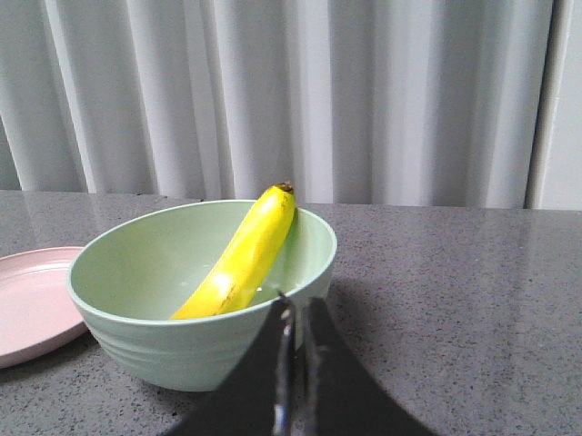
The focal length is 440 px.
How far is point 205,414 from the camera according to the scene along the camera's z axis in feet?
0.22

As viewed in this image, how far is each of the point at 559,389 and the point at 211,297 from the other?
25.9 centimetres

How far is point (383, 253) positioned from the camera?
1.706 feet

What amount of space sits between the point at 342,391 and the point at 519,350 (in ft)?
1.12

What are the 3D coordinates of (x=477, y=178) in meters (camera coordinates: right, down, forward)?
(0.267, -0.044, 0.651)

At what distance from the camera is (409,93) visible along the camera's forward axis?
624 millimetres

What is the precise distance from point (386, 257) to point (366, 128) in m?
0.24

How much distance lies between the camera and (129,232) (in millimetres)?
388

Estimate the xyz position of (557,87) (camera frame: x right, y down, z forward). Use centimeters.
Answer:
(33.2, -15.2, 56.6)

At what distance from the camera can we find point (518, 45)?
56.4 centimetres

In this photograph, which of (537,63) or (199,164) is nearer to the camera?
(537,63)

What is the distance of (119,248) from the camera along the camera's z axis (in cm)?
37.7

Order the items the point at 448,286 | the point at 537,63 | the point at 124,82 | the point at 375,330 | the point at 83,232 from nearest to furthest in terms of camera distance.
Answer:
the point at 375,330 → the point at 448,286 → the point at 537,63 → the point at 83,232 → the point at 124,82

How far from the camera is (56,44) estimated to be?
0.72 m

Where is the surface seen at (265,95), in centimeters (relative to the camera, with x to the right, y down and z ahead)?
(-4.5, -17.3, 68.3)

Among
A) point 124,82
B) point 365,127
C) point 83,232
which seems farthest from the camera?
point 124,82

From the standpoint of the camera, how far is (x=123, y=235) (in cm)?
38.3

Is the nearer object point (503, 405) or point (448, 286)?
point (503, 405)

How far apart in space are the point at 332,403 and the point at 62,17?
0.80 m

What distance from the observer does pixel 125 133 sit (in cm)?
76.9

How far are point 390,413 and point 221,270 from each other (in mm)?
300

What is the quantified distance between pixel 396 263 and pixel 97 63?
0.58 m

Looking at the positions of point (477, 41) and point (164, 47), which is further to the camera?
point (164, 47)
